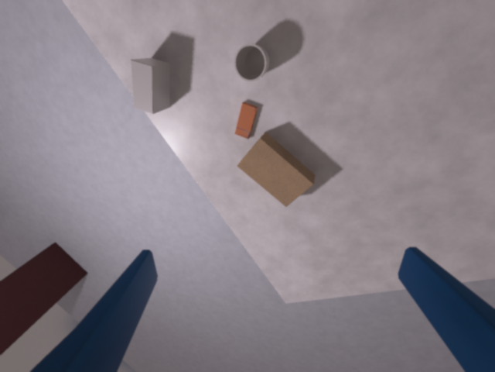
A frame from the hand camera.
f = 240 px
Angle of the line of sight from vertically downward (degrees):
35
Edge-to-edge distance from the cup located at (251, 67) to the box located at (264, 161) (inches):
3.7
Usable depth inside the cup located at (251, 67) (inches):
1.5
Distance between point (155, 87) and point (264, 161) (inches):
9.3
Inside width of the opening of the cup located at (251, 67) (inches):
1.8
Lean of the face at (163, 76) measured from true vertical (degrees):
0
